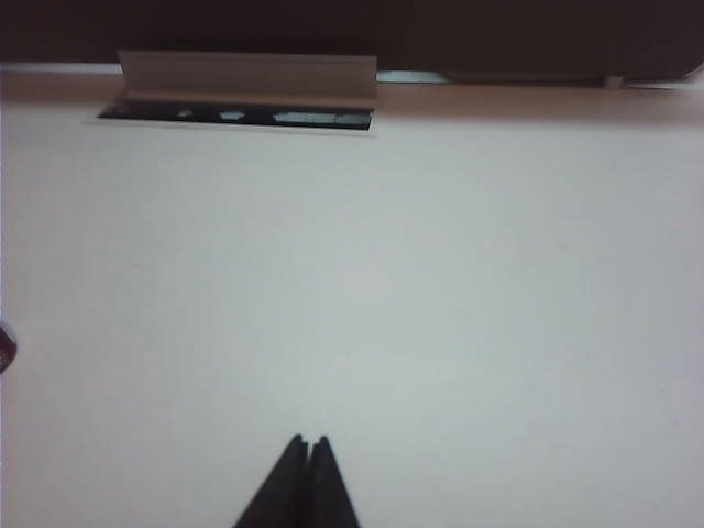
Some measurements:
1. distance from camera to the surface at [404, 199]?
20.5 inches
2. By what amount is the surface at [301, 121] deeper than the surface at [466, 164]?
3.5 inches
3. At what distance from the camera does the surface at [486, 127] appear?
24.6 inches
4. Going by depth from the camera, is the surface at [199, 26] the nearer one relative to the surface at [271, 308]?
no
5. Find the distance between the surface at [404, 199] and the surface at [466, 164].
3.8 inches
6. If you measured straight from the surface at [199, 26] to the surface at [486, 127] with a ruler, what would you get?
16.4 inches
